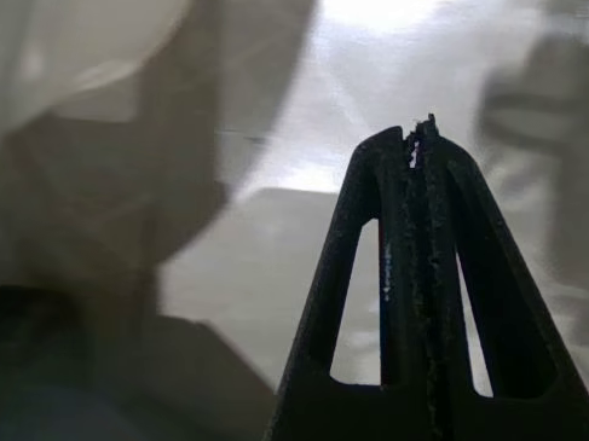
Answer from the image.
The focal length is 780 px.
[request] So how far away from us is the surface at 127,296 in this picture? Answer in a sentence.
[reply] Its depth is about 65.1cm.
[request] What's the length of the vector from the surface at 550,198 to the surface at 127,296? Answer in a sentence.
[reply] It's about 34.4cm.
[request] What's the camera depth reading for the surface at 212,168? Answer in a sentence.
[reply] Its depth is about 59.8cm.
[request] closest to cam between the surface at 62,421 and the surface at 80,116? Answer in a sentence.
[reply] The surface at 62,421 is the nearer one.
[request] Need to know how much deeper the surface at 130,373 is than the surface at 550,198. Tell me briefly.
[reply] by 11.0cm
